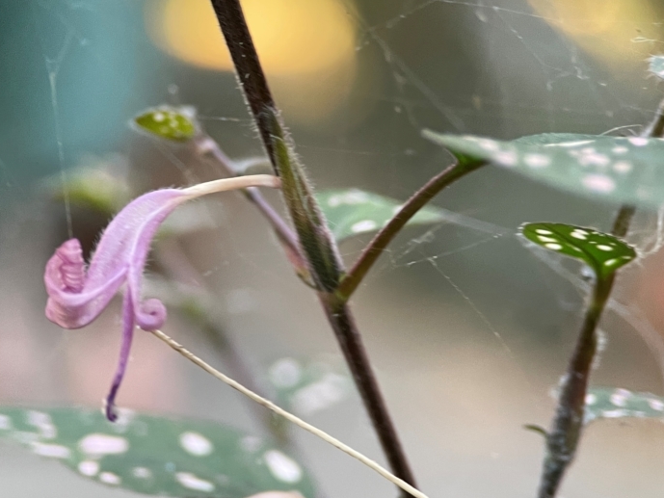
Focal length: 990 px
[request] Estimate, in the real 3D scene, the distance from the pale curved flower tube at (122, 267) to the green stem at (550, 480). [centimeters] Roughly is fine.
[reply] 5 cm
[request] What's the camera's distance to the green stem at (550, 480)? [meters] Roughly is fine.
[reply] 0.10 m
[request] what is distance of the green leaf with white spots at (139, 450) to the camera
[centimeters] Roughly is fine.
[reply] 12 cm
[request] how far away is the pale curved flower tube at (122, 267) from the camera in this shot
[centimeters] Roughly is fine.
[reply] 9 cm
